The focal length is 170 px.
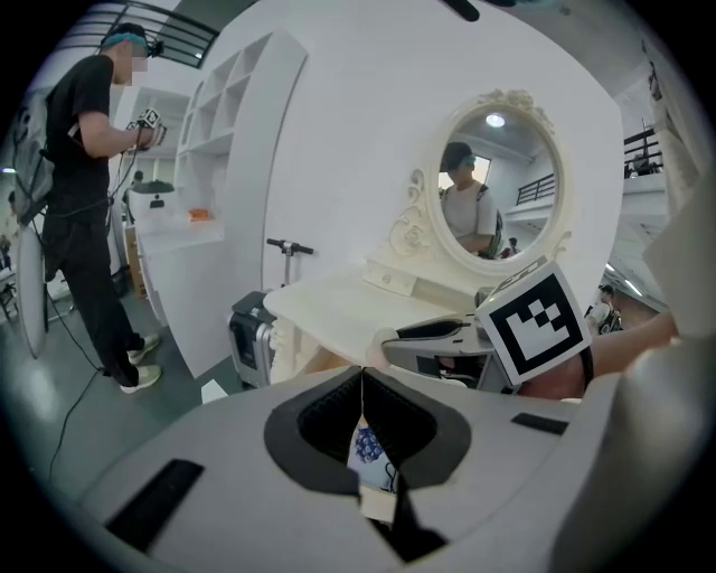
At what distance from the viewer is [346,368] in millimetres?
99

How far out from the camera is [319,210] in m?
0.724

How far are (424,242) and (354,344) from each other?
0.448m

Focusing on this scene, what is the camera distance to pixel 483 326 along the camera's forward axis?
0.100 meters

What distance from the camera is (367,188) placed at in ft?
2.025

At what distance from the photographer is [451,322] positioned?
186 mm

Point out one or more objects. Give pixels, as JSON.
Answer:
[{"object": "packet", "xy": [368, 454]}, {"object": "oval mirror", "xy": [497, 185]}]

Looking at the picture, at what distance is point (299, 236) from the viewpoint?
80.2 cm

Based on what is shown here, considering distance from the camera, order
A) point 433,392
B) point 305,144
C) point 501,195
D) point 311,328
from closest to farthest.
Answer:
1. point 433,392
2. point 311,328
3. point 501,195
4. point 305,144

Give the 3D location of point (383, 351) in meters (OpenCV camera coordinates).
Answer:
(0.028, 0.085, 0.200)

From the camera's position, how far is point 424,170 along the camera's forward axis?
49.0 cm

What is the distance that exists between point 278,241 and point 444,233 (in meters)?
0.706

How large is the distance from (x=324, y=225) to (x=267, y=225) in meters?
0.390

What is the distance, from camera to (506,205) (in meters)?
0.454

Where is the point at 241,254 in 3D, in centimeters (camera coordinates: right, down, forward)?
(-64.4, -15.8, 79.9)

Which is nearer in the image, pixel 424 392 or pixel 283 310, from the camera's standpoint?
pixel 424 392

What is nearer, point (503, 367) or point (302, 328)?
point (503, 367)

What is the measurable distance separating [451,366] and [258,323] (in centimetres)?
61.9
